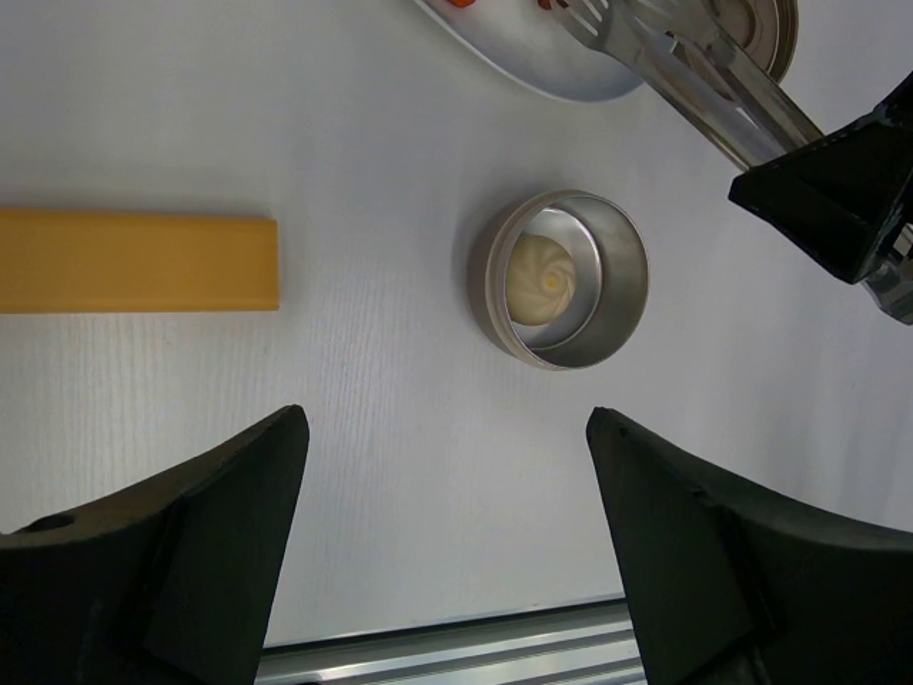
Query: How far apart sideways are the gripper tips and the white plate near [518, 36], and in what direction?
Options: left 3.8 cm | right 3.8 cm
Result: right 3.8 cm
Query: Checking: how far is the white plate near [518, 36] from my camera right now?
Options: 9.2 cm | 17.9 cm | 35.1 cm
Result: 35.1 cm
